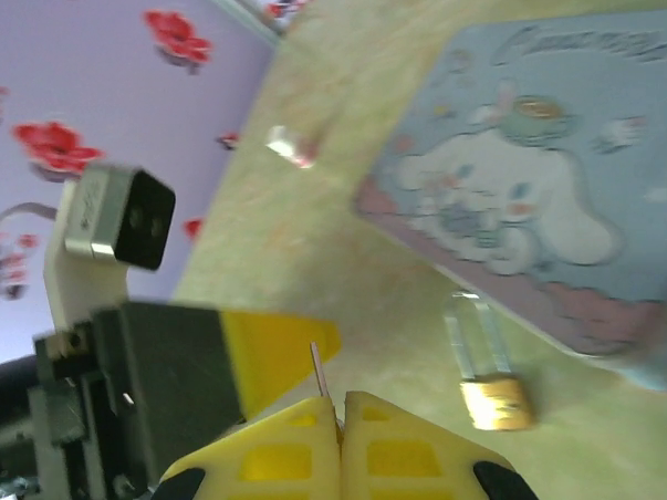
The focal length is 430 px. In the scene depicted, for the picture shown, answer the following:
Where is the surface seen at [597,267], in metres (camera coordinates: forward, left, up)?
(0.146, -0.090, -0.006)

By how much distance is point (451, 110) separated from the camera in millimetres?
232

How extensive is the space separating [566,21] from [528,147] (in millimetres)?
64

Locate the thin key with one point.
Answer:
(319, 367)

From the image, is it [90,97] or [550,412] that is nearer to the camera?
[550,412]

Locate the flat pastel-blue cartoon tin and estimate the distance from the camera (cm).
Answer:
(527,194), 17.8 cm

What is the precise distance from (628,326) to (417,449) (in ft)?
0.324

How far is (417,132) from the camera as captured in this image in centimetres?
24.7

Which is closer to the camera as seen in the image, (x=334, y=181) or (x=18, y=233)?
(x=334, y=181)

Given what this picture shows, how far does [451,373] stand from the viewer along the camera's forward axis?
0.843 ft

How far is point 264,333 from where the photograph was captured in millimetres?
145

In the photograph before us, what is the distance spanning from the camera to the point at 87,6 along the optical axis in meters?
0.651

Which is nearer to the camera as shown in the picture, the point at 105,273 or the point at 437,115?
the point at 105,273

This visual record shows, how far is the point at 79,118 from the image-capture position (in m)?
0.649

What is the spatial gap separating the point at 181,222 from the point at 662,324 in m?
0.719

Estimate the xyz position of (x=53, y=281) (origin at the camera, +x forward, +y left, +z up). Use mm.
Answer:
(170, 112, -13)

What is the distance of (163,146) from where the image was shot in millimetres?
725

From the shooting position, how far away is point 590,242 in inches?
5.94

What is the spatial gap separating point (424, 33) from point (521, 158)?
0.288 m
